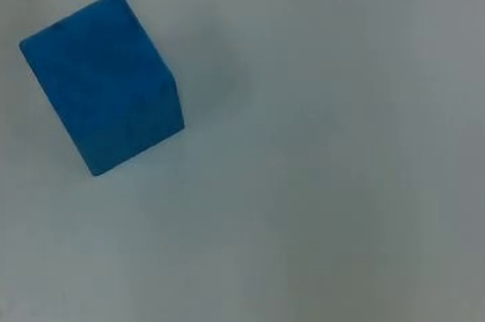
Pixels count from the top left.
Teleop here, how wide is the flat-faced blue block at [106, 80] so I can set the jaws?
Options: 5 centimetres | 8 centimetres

5 centimetres

